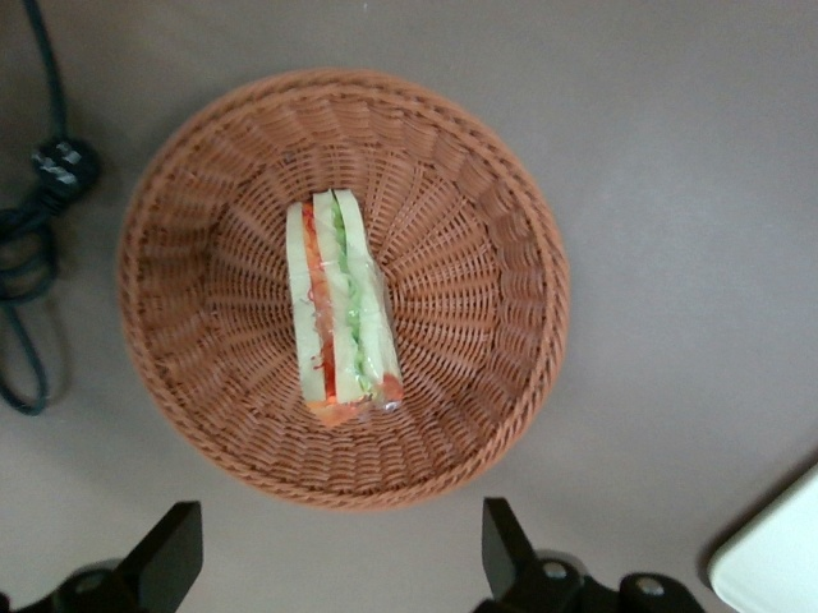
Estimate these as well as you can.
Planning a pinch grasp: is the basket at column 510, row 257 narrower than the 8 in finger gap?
No

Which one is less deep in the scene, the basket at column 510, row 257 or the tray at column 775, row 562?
The basket

